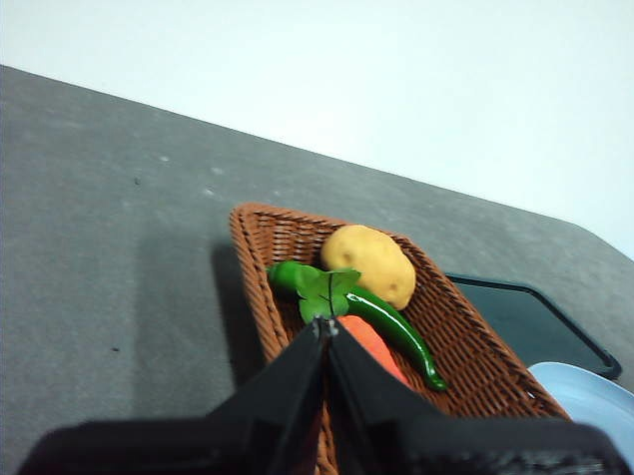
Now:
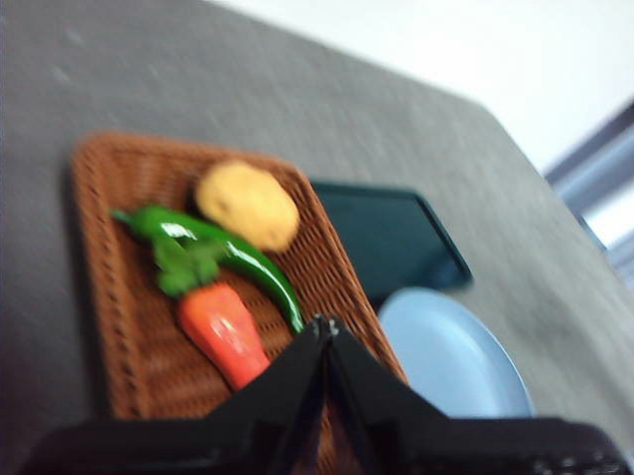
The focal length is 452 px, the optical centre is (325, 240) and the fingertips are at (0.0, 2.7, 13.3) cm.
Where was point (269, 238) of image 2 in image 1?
[390, 290]
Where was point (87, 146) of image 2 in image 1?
[238, 208]
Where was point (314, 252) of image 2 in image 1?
[436, 306]
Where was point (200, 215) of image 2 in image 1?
[326, 269]
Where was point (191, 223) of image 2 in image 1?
[320, 270]
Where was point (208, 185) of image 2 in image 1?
[332, 240]
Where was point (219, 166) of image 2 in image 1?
[339, 228]
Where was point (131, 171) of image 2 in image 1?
[267, 233]
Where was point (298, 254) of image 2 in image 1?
[420, 308]
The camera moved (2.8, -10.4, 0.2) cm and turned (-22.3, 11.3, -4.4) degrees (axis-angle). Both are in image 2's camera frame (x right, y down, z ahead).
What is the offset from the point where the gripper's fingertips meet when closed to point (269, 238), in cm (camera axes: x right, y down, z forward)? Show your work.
Same point in image 1: (390, 290)
Lens distortion: small
Without the rotation = (390, 290) rotated by (22.3, -11.3, 4.4) degrees = (303, 112)
Parallax in y = 112 - 238 = -126 px
Pixels from centre = 112 - 240 = -128 px
Depth = (focal length * move down - pixels from centre * move ahead) / parallax = (452 * (-10.4) - (-128) * 0.2) / (-126) = (-4700.8 - (-25.6)) / (-126) = -4675.2 / (-126) = 37.1 cm
Right of the camera = (x - centre x) * depth / focal length = (269 - 325) * 37.1 / 452 = -4.6 cm
Down from the camera = (y - centre y) * depth / focal length = (238 - 240) * 37.1 / 452 = -0.2 cm
From the fingertips = (right, down, depth) - fingertips = (-4.6, -0.2, 37.1) - (0.0, 2.7, 13.3) = (-4.6, -2.9, 23.8) cm
Between the fingers? no
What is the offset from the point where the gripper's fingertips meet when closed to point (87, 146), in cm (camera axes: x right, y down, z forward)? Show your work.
Same point in image 1: (238, 208)
Lens distortion: small
Without the rotation = (238, 208) rotated by (22.3, -11.3, 4.4) degrees = (133, -5)
Parallax in y = -5 - 146 = -151 px
Pixels from centre = -5 - 240 = -245 px
Depth = (focal length * move down - pixels from centre * move ahead) / parallax = (452 * (-10.4) - (-245) * 0.2) / (-151) = (-4700.8 - (-49)) / (-151) = -4651.8 / (-151) = 30.8 cm
Right of the camera = (x - centre x) * depth / focal length = (87 - 325) * 30.8 / 452 = -16.2 cm
Down from the camera = (y - centre y) * depth / focal length = (146 - 240) * 30.8 / 452 = -6.4 cm
From the fingertips = (right, down, depth) - fingertips = (-16.2, -6.4, 30.8) - (0.0, 2.7, 13.3) = (-16.2, -9.1, 17.5) cm
Between the fingers? no
